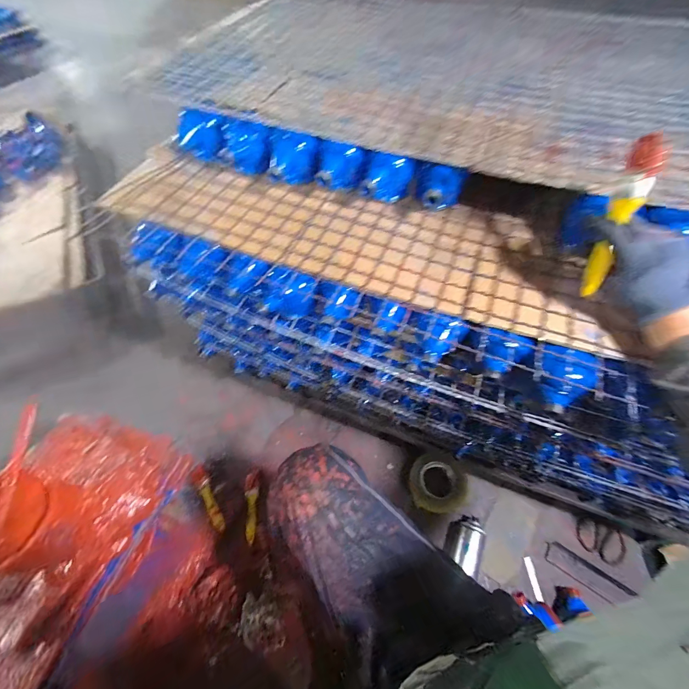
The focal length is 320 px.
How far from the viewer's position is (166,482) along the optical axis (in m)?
0.638

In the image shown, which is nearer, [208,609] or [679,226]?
[679,226]

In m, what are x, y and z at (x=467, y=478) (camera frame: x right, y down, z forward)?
(0.345, 0.374, 0.909)

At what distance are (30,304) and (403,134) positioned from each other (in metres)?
1.297

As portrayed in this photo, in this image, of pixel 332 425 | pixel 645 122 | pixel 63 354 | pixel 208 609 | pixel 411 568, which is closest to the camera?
pixel 411 568

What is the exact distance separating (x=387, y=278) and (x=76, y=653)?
0.919 m

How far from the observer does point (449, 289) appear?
1.625ft

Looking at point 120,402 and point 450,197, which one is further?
point 120,402

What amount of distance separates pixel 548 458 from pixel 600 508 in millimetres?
247

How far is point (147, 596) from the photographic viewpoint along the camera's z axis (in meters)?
0.697

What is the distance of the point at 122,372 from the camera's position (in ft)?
4.040

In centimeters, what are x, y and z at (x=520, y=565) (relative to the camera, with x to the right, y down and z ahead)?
(42.3, 53.1, 78.0)

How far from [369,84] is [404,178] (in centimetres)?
20.7

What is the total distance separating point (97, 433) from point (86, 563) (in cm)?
21.9

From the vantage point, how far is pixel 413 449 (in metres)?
0.879

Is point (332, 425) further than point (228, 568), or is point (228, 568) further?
point (332, 425)

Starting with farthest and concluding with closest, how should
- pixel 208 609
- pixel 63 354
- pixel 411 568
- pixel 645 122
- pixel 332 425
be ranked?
pixel 63 354, pixel 332 425, pixel 208 609, pixel 645 122, pixel 411 568

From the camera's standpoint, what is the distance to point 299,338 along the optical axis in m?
0.561

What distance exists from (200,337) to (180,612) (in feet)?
1.996

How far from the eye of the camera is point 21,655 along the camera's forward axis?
470 mm

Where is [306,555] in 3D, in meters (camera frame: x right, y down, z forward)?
(-0.051, 0.287, 0.441)

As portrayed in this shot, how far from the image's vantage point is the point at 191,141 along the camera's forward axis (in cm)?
57.8

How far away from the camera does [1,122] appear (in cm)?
164.9
